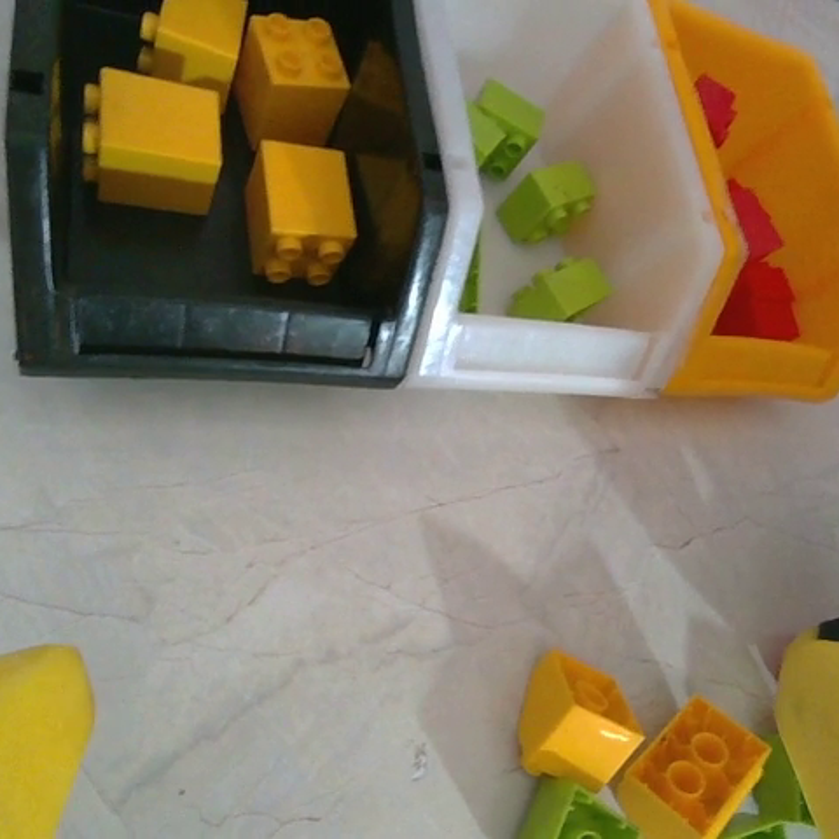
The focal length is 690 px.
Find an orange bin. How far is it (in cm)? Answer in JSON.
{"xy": [752, 367], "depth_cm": 31.5}
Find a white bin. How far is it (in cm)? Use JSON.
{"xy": [525, 355], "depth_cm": 25.8}
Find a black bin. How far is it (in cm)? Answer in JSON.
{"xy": [210, 329], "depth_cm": 20.9}
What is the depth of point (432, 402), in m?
0.28
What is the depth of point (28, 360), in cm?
19.0
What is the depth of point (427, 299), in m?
0.23
